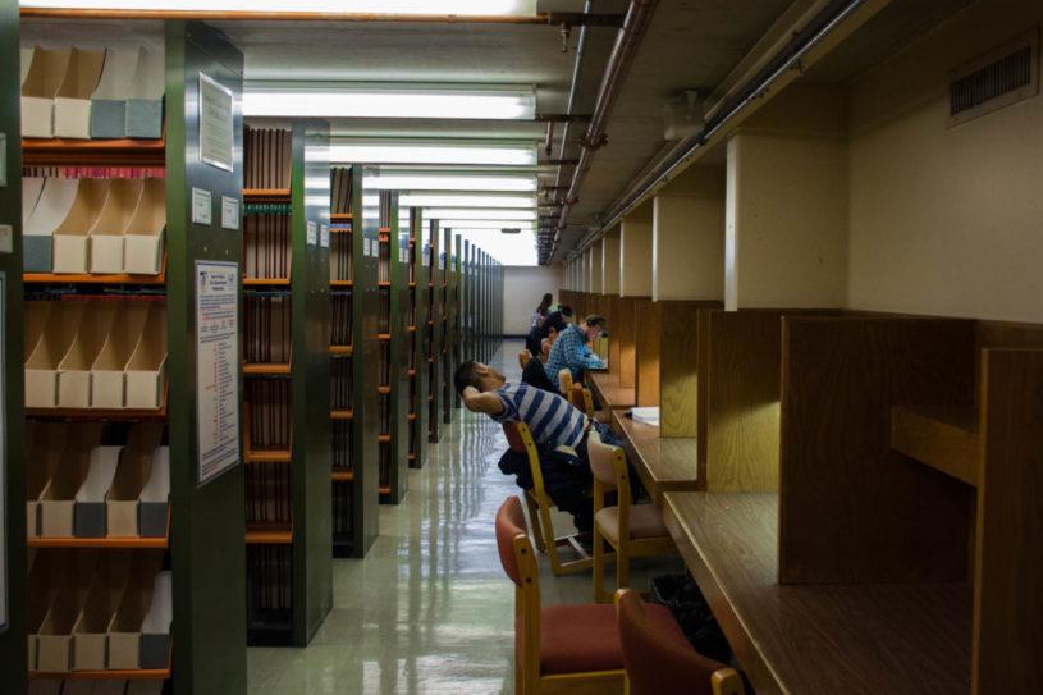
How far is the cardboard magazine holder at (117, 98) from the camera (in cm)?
277.0
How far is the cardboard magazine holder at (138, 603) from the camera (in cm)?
282.8
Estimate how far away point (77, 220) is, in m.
2.770
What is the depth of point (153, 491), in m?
2.730
